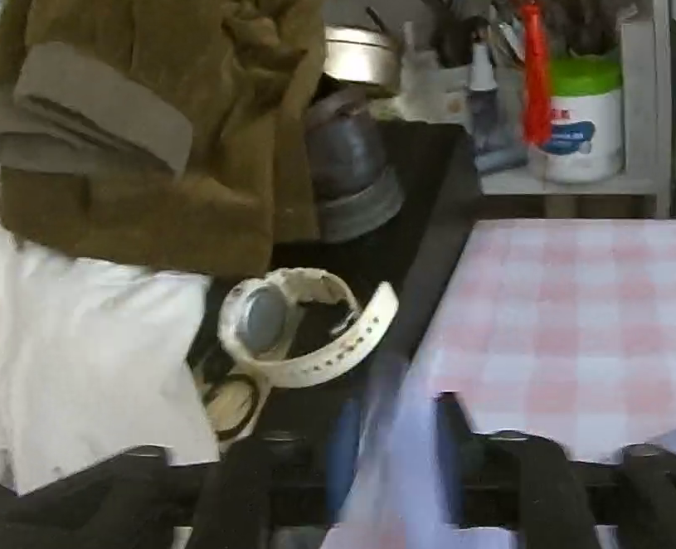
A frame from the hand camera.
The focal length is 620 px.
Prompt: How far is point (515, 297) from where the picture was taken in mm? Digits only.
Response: 316

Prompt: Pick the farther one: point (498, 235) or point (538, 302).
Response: point (498, 235)

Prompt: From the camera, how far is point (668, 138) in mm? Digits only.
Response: 410

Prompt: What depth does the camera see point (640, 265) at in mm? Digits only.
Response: 320

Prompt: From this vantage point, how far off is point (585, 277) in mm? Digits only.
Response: 322

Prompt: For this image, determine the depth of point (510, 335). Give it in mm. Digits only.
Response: 291

